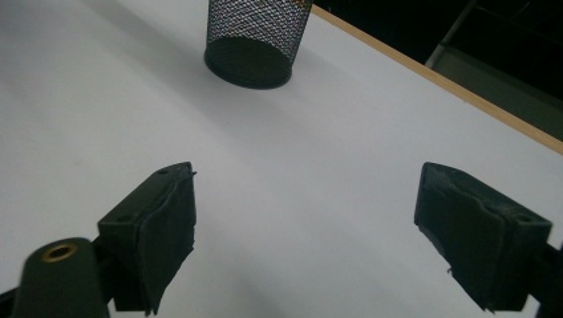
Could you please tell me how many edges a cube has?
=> Twelve edges
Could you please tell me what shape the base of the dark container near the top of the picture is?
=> The base of the container is round.
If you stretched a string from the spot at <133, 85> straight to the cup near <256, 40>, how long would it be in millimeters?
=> It comes to 101 mm.
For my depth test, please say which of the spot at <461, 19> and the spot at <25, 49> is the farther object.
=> Farther: the spot at <461, 19>
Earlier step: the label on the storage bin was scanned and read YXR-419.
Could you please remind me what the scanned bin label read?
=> YXR-419
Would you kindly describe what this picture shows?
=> A dark mesh cup stands on a white surface, with two dark gripper fingers reaching in from the lower left and right.
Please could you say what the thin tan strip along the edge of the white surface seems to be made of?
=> Wood, it seems
